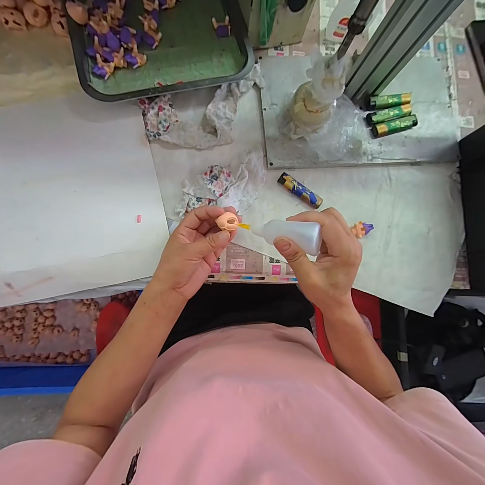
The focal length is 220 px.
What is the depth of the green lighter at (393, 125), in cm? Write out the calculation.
Opposite edges: (371, 133), (417, 120)
Real size ≈ 8.4 cm
Size in pixels = √((417 − 371)² + (133 − 120)²) = 48 px
Distance from the camera = focal length × real size ÷ size in pixels = 220 × 8.4 ÷ 48 = 38.5 cm
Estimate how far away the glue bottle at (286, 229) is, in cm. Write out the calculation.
Opposite edges: (238, 226), (320, 231)
Real size ≈ 9.3 cm
Size in pixels = √((320 − 238)² + (231 − 226)²) = 82 px
Distance from the camera = focal length × real size ÷ size in pixels = 220 × 9.3 ÷ 82 = 25.0 cm
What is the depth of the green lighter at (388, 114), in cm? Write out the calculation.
Opposite edges: (365, 121), (411, 108)
Real size ≈ 8.3 cm
Size in pixels = √((411 − 365)² + (121 − 108)²) = 48 px
Distance from the camera = focal length × real size ÷ size in pixels = 220 × 8.3 ÷ 48 = 38.0 cm
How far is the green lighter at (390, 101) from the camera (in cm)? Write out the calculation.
Opposite edges: (369, 103), (411, 98)
Real size ≈ 7.5 cm
Size in pixels = √((411 − 369)² + (103 − 98)²) = 42 px
Distance from the camera = focal length × real size ÷ size in pixels = 220 × 7.5 ÷ 42 = 39.3 cm
